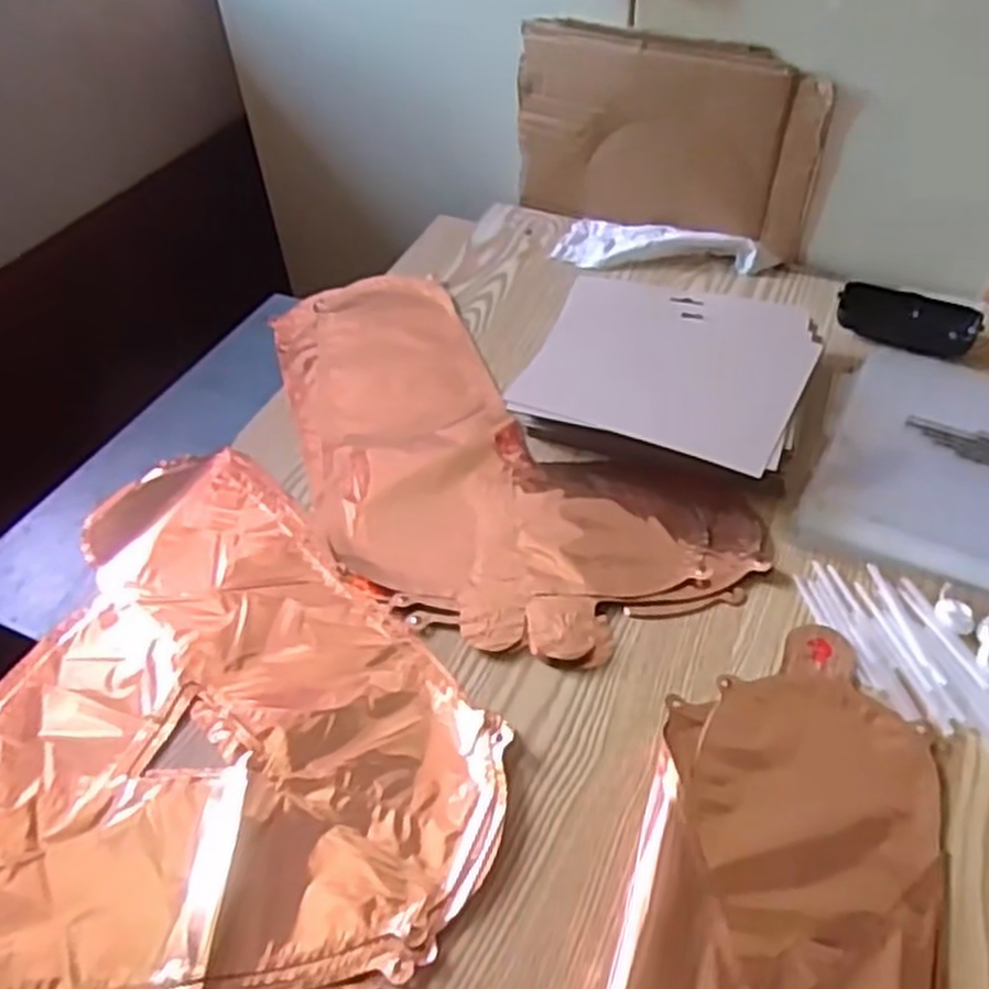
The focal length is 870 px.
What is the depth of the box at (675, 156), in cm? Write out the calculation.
Opposite edges: (516, 96), (822, 164)
Real span: about 27.8 cm
Apparent span = sqrt((822 - 516)^2 + (164 - 96)^2) = 313 px
Distance = focal length * real span / apparent span = 870 * 27.8 / 313 = 77.3 cm
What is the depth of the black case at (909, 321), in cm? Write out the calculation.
Opposite edges: (838, 303), (978, 338)
Real span: about 11.9 cm
Apparent span = sqrt((978 - 838)^2 + (338 - 303)^2) = 144 px
Distance = focal length * real span / apparent span = 870 * 11.9 / 144 = 71.9 cm
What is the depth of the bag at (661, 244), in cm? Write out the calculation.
Opposite edges: (554, 244), (759, 250)
Real span: about 18.9 cm
Apparent span = sqrt((759 - 554)^2 + (250 - 244)^2) = 205 px
Distance = focal length * real span / apparent span = 870 * 18.9 / 205 = 80.2 cm
